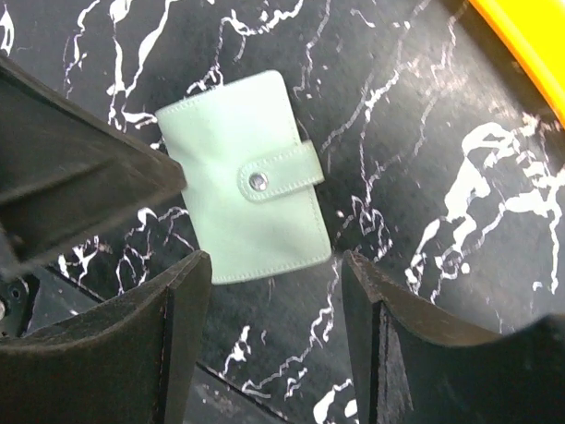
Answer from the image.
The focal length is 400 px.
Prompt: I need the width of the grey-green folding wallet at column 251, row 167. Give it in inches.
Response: 3.1 in

